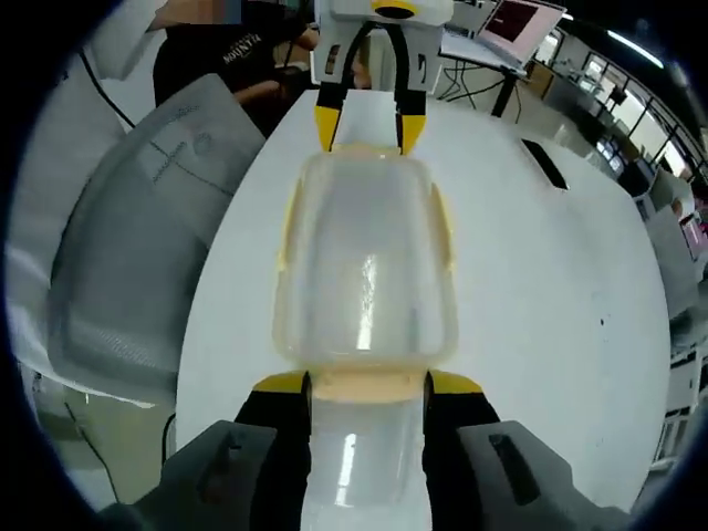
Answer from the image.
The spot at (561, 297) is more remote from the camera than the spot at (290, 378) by 14.4 centimetres.
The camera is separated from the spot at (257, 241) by 25.7 centimetres.
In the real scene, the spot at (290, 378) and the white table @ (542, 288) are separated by 30.8 centimetres, point to point.
